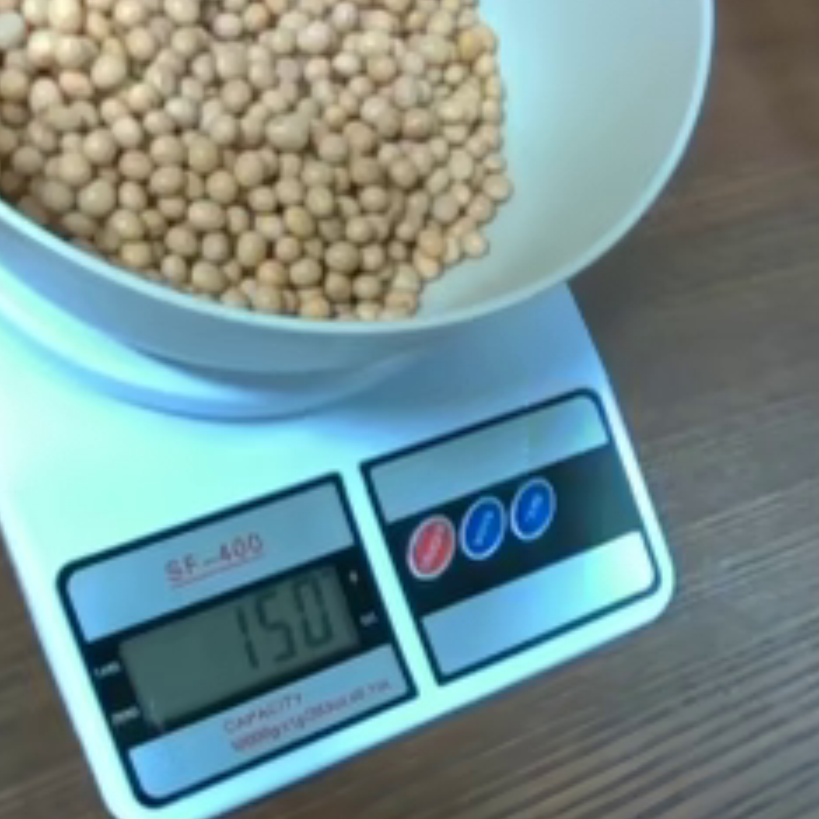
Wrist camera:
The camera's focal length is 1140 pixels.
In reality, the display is two centimetres wide.
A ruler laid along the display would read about five centimetres.
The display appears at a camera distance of twenty-six centimetres.
